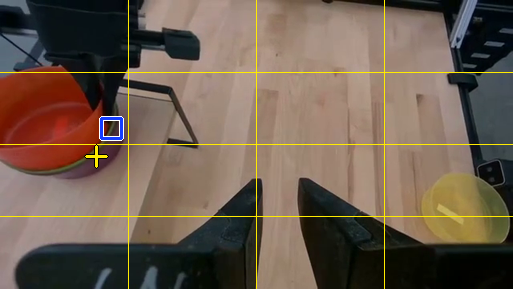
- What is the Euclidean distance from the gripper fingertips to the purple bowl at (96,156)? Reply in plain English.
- The distance from the fingertips to the purple bowl at (96,156) is 9.8 in.
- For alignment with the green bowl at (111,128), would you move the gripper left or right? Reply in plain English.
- Relative to my fingers, the green bowl at (111,128) is on my left.
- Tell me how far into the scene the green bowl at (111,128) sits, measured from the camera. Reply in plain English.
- Looking through the camera, the green bowl at (111,128) is about 11.1 in away.
